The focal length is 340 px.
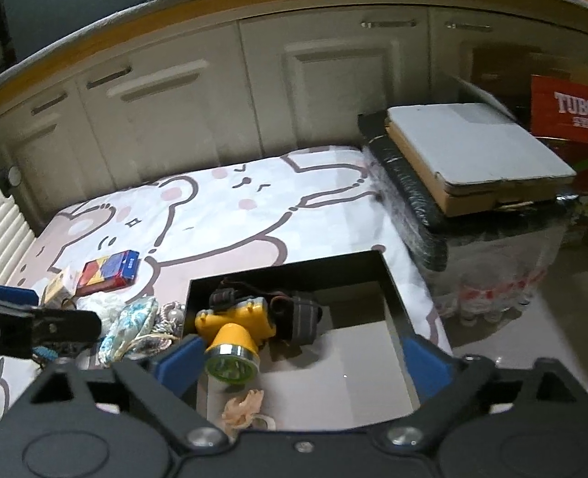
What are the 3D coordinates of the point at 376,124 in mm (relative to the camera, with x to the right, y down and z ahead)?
(140, -200, 559)

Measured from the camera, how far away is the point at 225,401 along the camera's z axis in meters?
0.293

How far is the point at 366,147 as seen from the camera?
0.558 metres

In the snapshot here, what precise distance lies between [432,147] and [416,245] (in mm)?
121

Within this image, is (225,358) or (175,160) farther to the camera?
(175,160)

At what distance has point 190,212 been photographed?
0.561 metres

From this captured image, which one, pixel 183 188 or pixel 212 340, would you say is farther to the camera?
pixel 183 188

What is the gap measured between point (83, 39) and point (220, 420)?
0.644 m

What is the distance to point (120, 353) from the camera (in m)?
0.300

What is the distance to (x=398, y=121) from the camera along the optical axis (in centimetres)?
45.6

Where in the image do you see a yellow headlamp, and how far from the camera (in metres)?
(238, 324), 0.313 metres

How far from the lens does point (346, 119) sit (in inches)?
24.95

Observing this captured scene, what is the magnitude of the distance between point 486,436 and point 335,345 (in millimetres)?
290

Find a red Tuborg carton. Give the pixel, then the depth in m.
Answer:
(584, 113), 0.394 m

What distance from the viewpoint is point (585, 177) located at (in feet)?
1.471

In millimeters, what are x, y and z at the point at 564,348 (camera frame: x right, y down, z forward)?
(447, 175, 414)

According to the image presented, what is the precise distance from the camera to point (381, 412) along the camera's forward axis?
0.871ft

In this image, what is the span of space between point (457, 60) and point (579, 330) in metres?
0.551

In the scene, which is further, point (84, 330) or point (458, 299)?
point (458, 299)

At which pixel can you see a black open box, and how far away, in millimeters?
(396, 299), 293 millimeters
